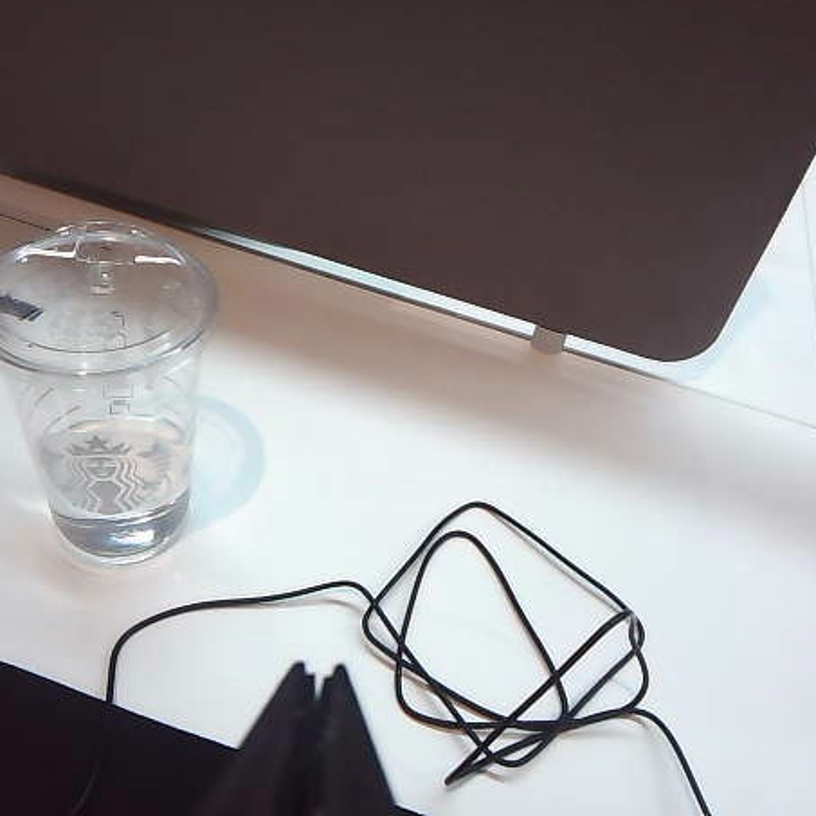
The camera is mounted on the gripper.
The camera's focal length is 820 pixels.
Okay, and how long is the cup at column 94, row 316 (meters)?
approx. 0.152 meters

